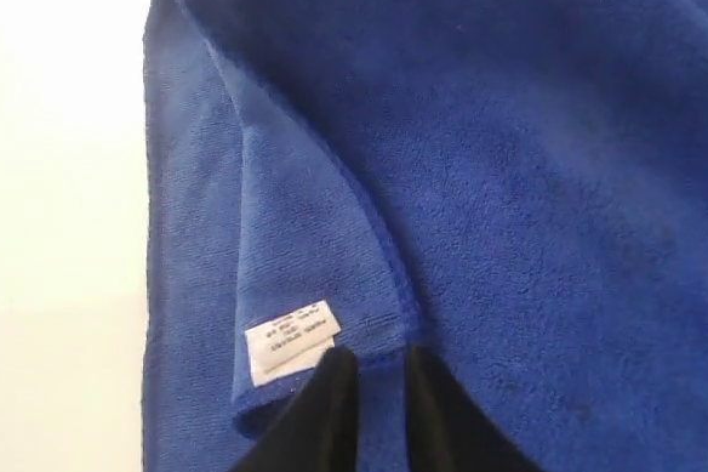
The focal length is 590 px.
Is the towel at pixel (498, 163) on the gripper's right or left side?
Going by the photo, right.
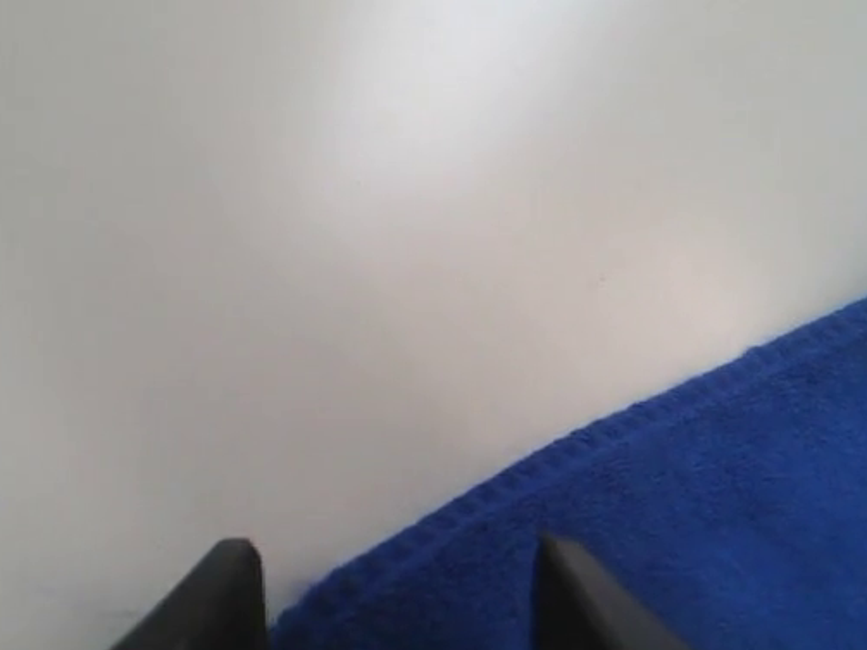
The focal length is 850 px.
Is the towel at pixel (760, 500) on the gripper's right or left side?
Going by the photo, right.
